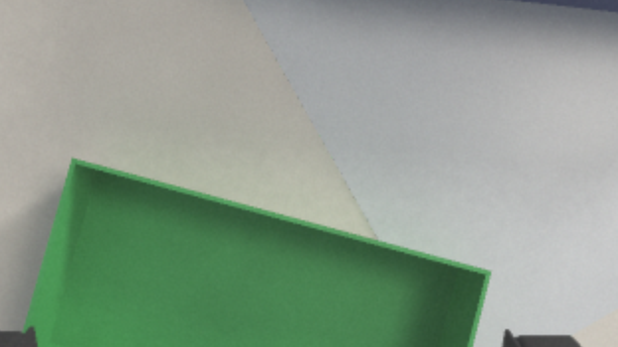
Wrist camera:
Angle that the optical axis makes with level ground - 84 degrees
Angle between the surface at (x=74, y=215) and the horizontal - 89 degrees
